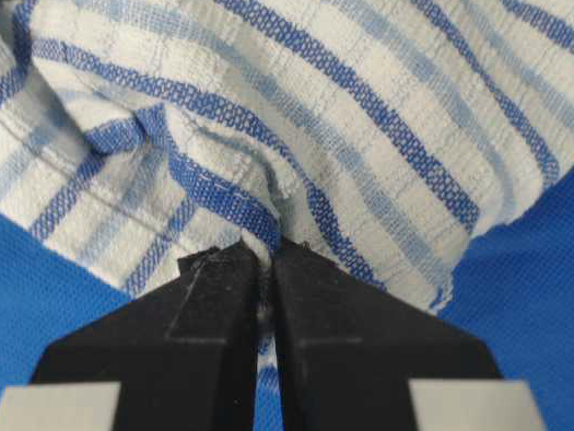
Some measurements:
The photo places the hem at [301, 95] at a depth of 16.3 centimeters.
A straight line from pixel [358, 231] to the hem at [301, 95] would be 3.4 centimeters long.
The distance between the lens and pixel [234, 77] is 15.7 centimeters.
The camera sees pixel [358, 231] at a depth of 16.5 centimeters.
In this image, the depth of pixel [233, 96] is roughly 15.6 centimeters.
